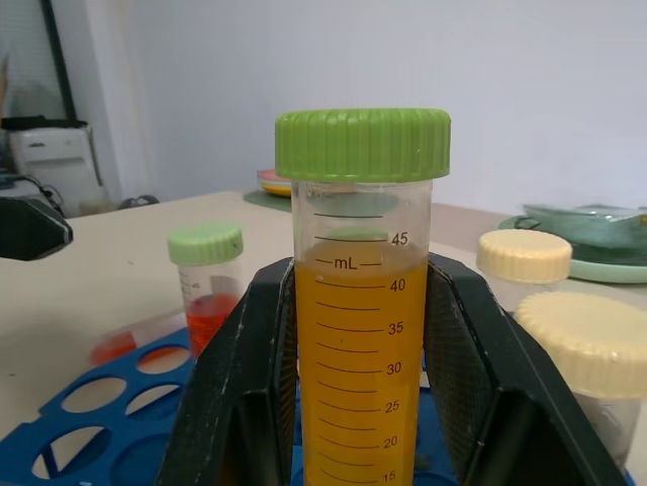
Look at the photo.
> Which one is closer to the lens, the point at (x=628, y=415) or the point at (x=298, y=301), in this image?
the point at (x=298, y=301)
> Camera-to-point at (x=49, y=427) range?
16.6 centimetres
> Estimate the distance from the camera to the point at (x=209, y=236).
18.8 centimetres
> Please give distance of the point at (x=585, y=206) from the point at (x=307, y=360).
54.0 centimetres
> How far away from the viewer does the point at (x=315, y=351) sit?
8.5 centimetres
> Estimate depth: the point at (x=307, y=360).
8.8 centimetres
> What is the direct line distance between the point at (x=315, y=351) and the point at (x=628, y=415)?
9.3 centimetres
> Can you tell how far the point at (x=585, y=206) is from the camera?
50.0 centimetres
